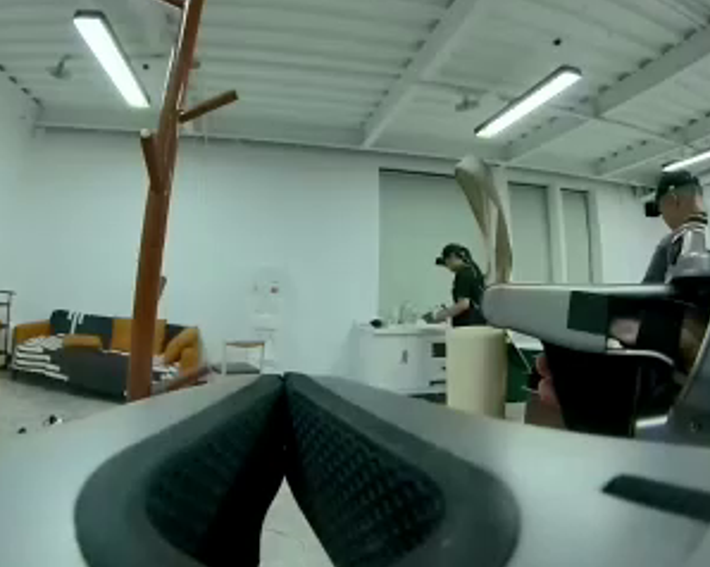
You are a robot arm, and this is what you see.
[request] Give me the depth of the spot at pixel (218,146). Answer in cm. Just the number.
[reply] 417.4
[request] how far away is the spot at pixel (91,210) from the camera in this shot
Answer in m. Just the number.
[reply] 3.824
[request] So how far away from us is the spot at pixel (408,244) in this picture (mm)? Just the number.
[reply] 4895
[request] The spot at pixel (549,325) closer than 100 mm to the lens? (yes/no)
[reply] No.
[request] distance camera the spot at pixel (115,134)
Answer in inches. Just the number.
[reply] 150.7
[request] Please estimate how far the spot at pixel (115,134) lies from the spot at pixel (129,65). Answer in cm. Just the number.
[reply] 221.5
